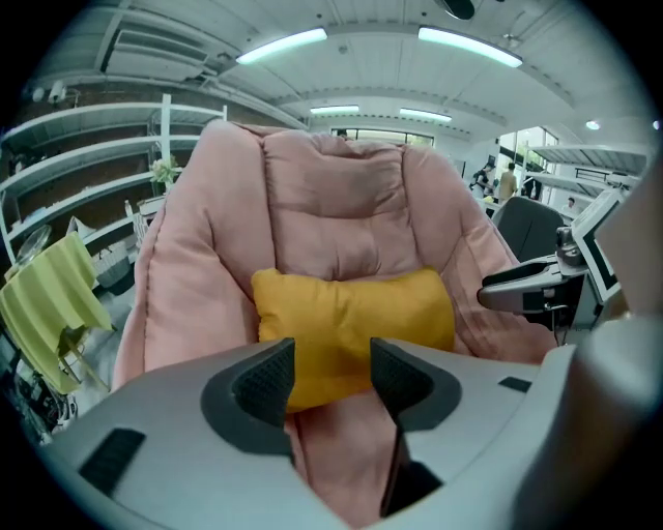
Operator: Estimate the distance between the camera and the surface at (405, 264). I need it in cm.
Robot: 35.3 centimetres
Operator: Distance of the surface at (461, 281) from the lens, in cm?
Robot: 28.2 centimetres
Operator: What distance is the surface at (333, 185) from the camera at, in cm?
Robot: 30.8 centimetres
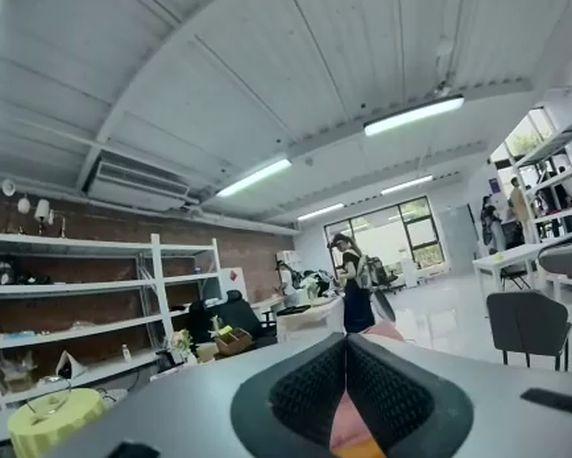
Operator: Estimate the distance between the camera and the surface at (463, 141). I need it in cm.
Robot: 270.3 centimetres
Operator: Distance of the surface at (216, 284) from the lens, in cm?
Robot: 312.5 centimetres
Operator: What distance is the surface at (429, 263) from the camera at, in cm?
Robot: 421.9 centimetres
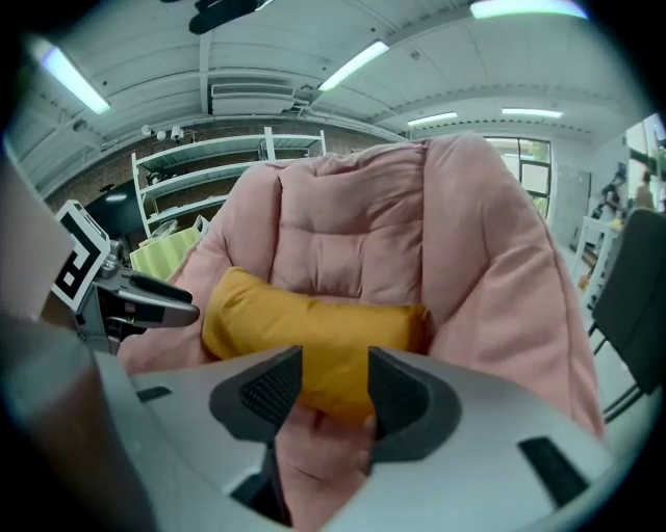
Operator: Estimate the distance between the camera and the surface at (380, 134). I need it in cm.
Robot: 340.2 centimetres
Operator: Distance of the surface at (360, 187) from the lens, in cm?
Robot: 29.5 centimetres
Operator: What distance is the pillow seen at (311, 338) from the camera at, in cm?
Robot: 19.5 centimetres
